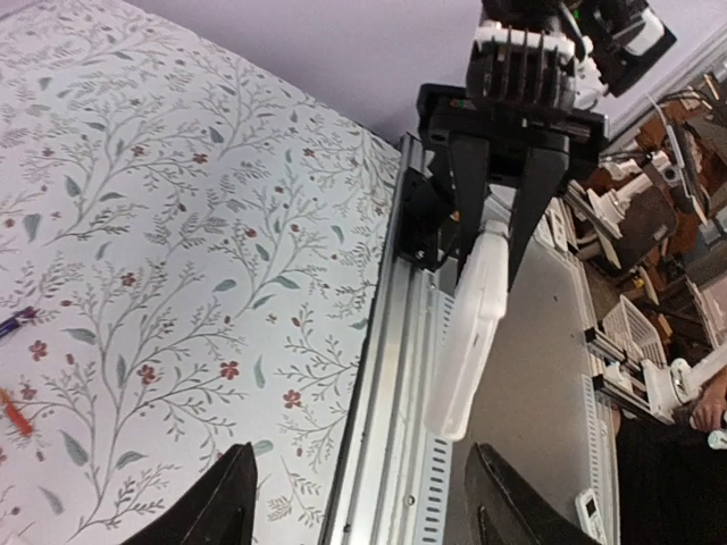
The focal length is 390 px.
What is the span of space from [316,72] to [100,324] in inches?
21.31

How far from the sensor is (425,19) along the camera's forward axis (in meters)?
0.542

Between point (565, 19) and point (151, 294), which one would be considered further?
point (151, 294)

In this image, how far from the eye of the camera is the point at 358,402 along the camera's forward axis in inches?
14.66

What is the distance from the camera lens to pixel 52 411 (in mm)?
217

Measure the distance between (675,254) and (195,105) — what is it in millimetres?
4907

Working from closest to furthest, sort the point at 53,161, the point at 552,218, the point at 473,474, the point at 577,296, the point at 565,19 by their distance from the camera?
the point at 473,474, the point at 565,19, the point at 53,161, the point at 577,296, the point at 552,218

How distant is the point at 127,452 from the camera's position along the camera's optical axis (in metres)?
0.236

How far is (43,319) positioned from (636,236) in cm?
229.6

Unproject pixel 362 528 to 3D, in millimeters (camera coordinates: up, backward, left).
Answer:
(-239, -299, -3)

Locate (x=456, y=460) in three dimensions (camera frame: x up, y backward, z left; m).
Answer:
(-0.218, -0.390, -0.108)

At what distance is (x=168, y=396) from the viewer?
0.911 feet

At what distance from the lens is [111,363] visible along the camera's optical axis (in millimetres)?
263

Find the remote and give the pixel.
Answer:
(469,329)

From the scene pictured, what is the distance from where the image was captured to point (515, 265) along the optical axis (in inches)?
7.19

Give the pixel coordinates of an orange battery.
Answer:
(9, 408)

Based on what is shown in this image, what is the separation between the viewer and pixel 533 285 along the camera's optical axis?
26.78 inches

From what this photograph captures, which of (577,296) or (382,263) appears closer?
(382,263)

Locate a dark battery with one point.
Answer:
(9, 325)

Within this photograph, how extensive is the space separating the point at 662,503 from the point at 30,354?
1.188 meters
